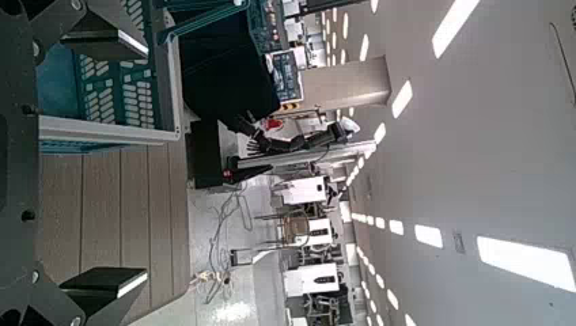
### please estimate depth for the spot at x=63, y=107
approx. 41.8 centimetres

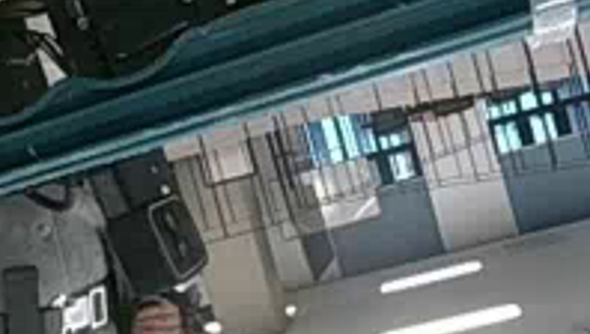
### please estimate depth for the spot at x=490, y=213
approx. 801.0 centimetres

